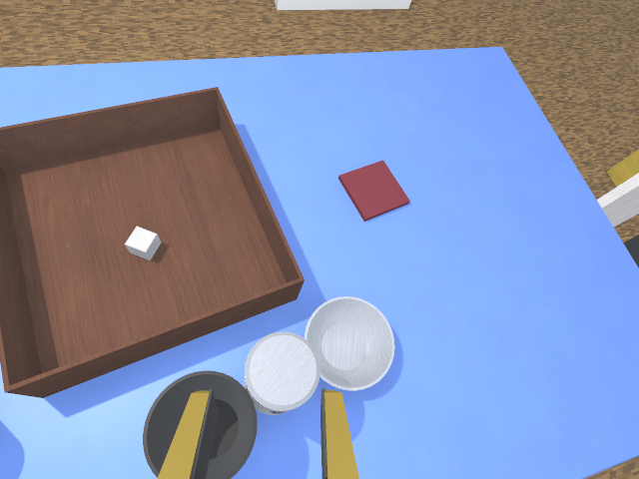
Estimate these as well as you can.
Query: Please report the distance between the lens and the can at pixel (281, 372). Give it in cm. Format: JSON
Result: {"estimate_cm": 33.7}
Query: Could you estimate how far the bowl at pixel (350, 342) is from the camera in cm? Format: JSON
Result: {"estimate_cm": 47.8}
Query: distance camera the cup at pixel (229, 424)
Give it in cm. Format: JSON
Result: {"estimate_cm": 41.7}
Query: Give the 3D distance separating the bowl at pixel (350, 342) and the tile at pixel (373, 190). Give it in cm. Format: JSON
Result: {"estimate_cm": 22.5}
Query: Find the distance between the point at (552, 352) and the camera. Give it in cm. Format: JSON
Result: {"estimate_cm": 52.3}
